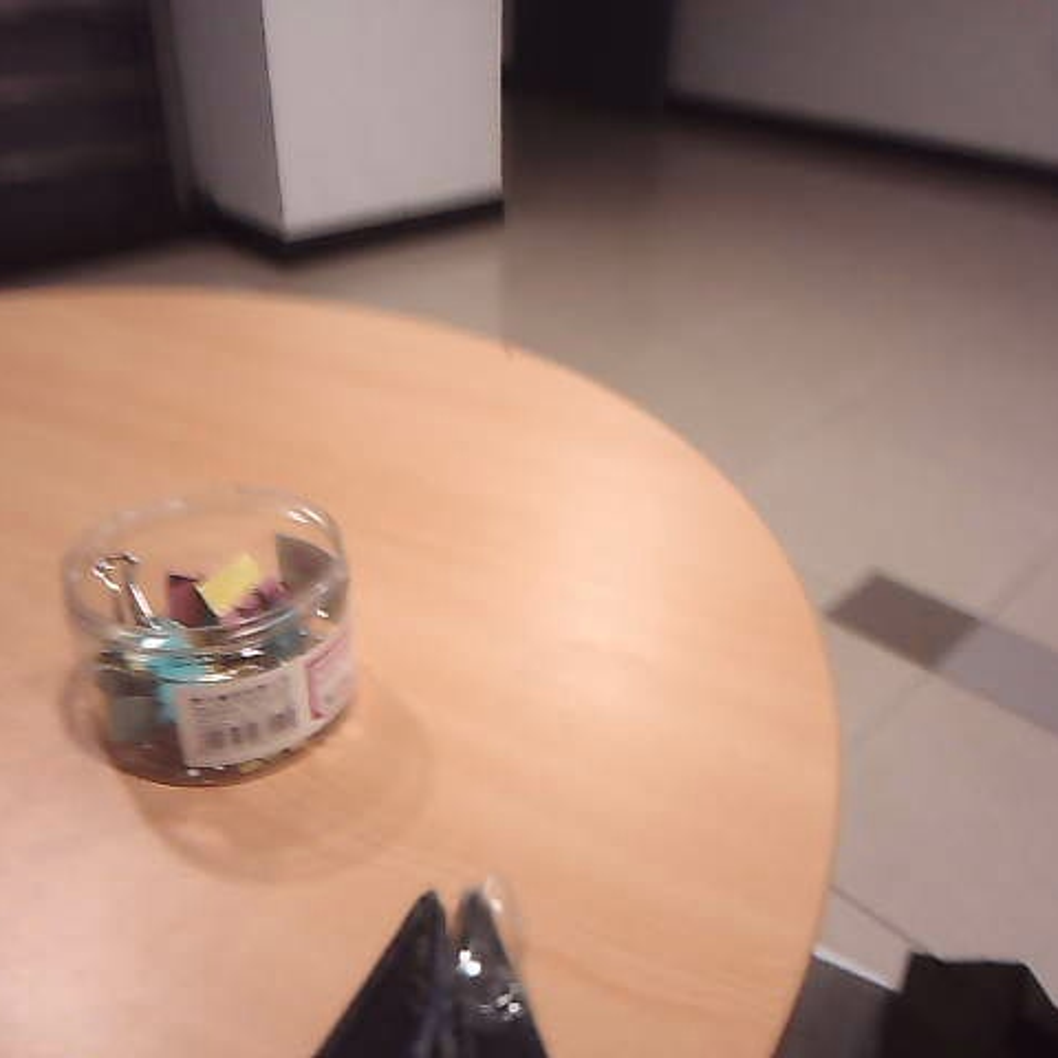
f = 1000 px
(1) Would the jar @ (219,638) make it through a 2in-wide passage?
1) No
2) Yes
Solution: 1
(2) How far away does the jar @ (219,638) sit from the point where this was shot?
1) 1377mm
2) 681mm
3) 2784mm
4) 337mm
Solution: 4
